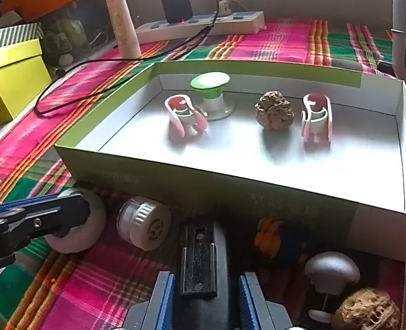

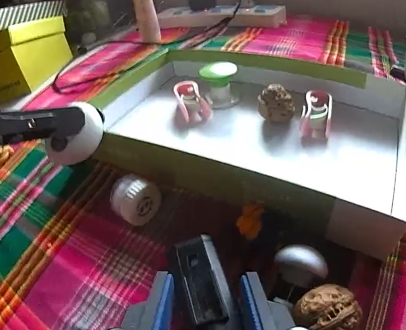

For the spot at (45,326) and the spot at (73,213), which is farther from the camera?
The spot at (73,213).
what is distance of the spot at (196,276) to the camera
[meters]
Approx. 0.109 m.
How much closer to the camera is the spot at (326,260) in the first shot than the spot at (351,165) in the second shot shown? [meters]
0.068 m.
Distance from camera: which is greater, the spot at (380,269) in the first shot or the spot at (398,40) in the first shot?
The spot at (398,40) in the first shot.
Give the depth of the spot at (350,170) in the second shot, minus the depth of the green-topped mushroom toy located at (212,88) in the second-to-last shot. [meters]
-0.050 m.
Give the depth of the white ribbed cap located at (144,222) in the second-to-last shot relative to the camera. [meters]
Approx. 0.140 m.
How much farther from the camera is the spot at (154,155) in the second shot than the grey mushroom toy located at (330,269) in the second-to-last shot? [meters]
0.066 m.
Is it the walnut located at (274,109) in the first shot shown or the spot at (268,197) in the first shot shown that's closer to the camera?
The spot at (268,197) in the first shot shown.
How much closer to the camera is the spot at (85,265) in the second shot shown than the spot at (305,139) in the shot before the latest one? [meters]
0.042 m.
